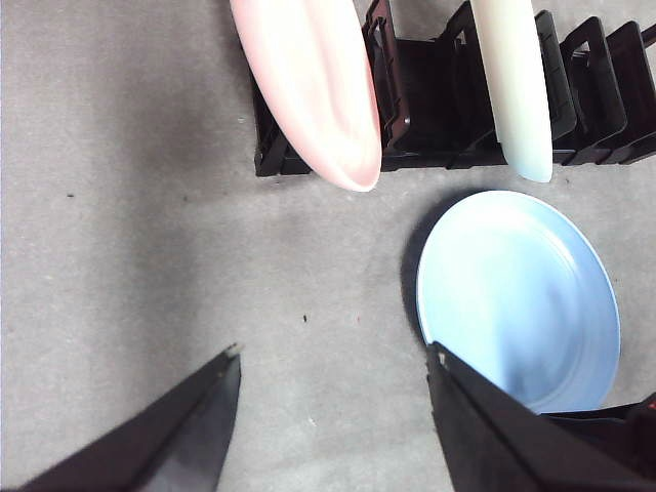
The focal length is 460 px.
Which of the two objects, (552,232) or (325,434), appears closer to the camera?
(325,434)

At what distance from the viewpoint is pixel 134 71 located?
344 mm

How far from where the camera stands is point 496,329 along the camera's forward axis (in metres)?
0.402

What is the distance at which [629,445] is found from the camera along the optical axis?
221 millimetres

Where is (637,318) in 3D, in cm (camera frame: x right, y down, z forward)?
(29.7, 7.1, 46.2)

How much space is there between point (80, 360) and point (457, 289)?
28.6cm

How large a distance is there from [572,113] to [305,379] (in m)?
0.300

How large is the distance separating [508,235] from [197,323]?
281mm

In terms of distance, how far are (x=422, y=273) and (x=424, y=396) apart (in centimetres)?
9.7

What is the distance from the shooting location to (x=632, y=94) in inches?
16.65

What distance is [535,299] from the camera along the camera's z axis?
0.421 metres

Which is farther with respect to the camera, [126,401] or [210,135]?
[210,135]

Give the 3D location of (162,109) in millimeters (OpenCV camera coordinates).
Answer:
(-128, -101, 345)

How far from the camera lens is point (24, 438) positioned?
278mm

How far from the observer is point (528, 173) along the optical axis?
0.342 m

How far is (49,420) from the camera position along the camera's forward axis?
284mm

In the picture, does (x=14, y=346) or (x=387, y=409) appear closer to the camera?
(x=14, y=346)
